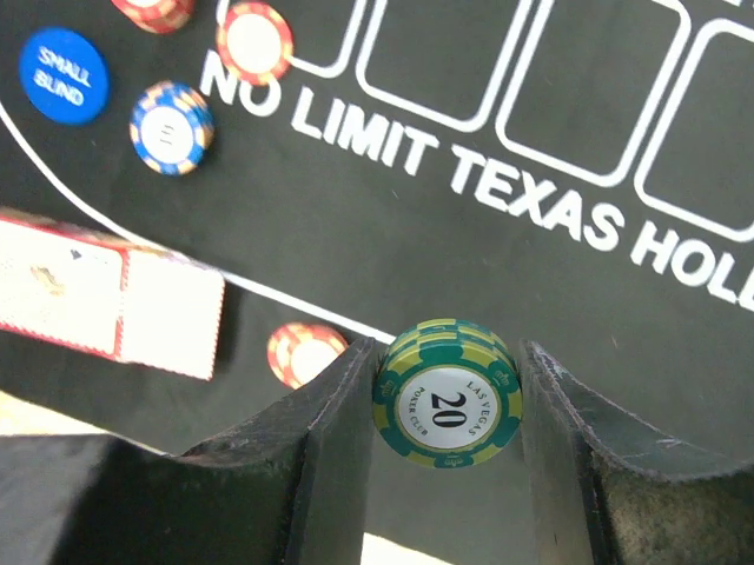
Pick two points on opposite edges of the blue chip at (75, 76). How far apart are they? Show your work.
Actual size ~ 4.9 cm
Endpoints: (20, 76), (107, 76)
Size in pixels = 107 - 20 = 87 px
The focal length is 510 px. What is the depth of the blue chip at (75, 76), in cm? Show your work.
Distance = focal length * actual size / size in pixels = 510 * 4.9 / 87 = 28.7 cm
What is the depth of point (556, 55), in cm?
25.9
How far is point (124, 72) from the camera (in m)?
0.276
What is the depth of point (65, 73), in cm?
27.4
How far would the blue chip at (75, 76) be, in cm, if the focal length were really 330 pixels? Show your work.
Distance = focal length * actual size / size in pixels = 330 * 4.9 / 87 = 18.6 cm
